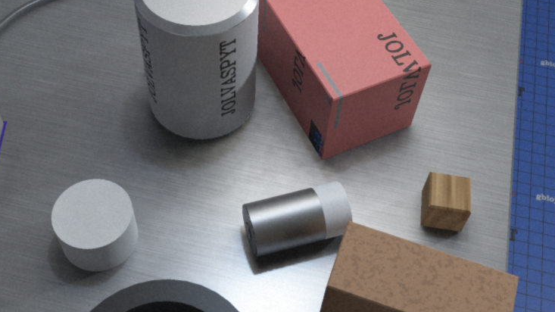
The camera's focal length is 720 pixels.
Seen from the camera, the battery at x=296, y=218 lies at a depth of 426 millimeters.
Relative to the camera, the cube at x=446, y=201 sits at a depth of 443 millimeters.
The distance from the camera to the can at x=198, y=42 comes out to 406 millimeters.
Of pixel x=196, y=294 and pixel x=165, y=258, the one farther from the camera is pixel x=165, y=258.
